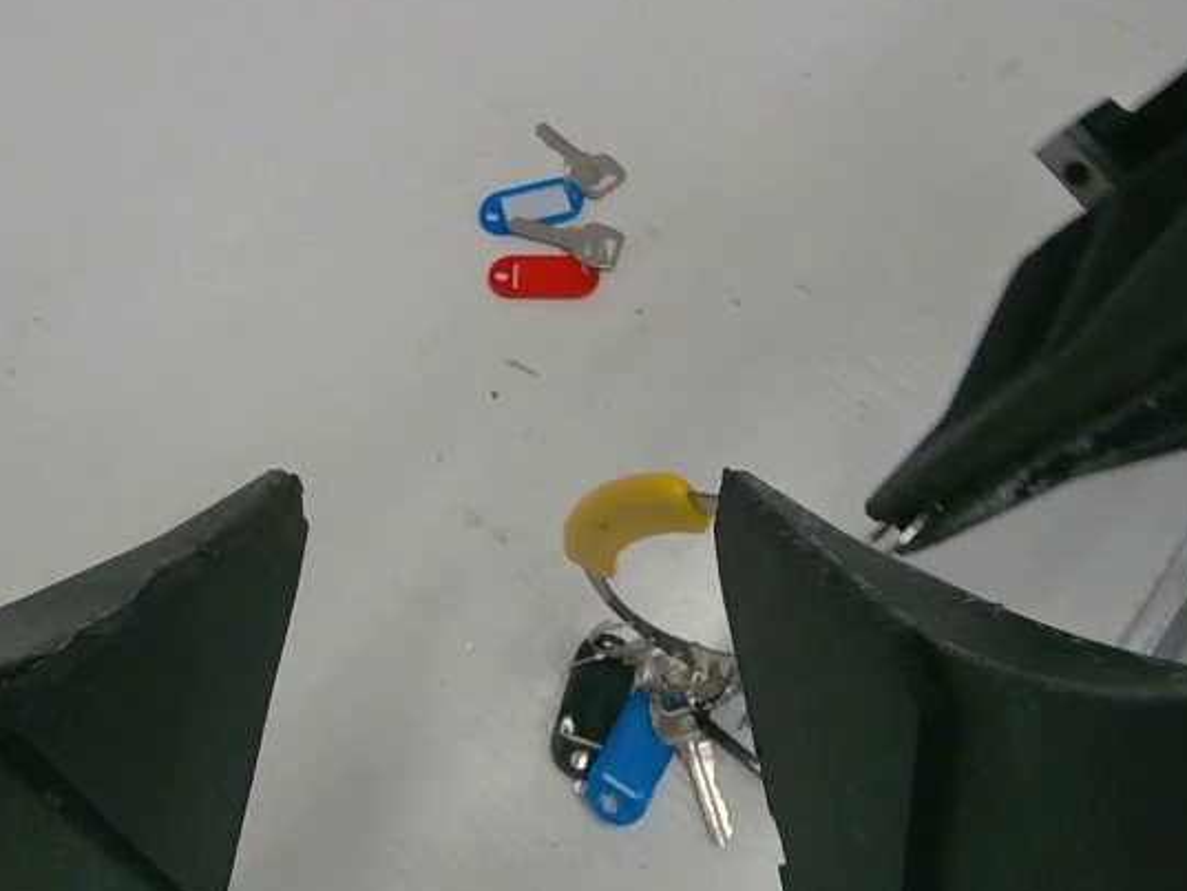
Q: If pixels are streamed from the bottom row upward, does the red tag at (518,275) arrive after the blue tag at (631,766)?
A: yes
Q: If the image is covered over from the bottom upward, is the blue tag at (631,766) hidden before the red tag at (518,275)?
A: yes
